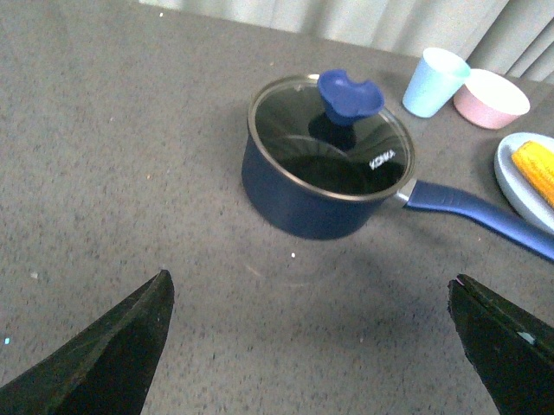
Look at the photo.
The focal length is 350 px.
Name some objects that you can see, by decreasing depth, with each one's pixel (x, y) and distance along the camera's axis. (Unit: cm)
pink bowl: [486, 99]; 60.4 cm
light blue cup: [439, 73]; 48.1 cm
yellow corn: [534, 161]; 47.6 cm
white plate: [519, 193]; 45.1 cm
blue heart-shaped object: [346, 102]; 30.3 cm

